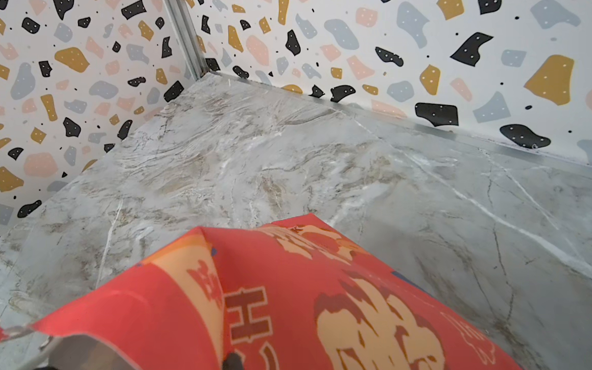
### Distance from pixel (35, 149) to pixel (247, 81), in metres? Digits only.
0.449

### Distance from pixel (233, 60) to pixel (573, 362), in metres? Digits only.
0.660

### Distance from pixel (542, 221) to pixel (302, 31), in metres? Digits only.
0.399

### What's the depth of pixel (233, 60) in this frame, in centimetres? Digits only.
73.4

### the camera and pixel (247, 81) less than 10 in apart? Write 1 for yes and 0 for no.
0

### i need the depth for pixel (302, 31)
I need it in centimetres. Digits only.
58.6

